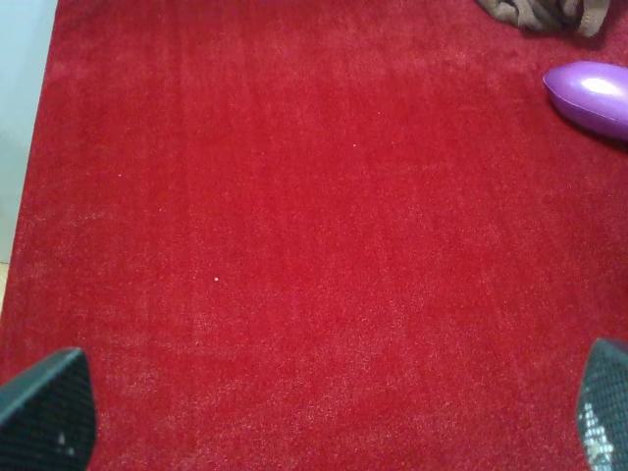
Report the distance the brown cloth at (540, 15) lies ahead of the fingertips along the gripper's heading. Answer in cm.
40.9 centimetres
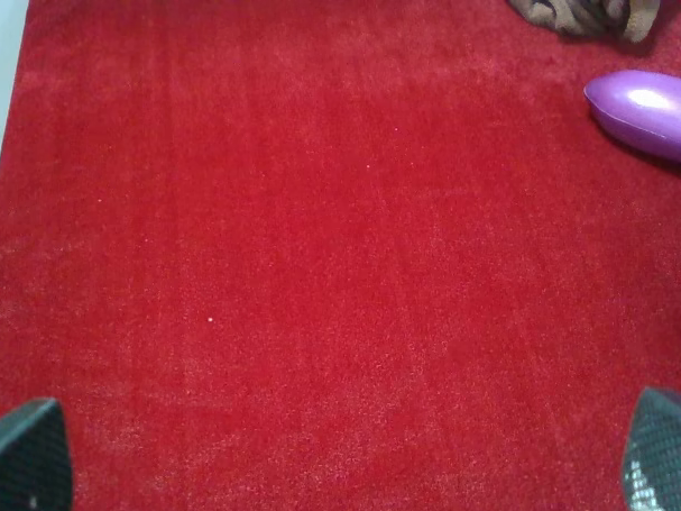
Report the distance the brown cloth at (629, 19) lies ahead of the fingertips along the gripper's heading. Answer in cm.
39.1 centimetres
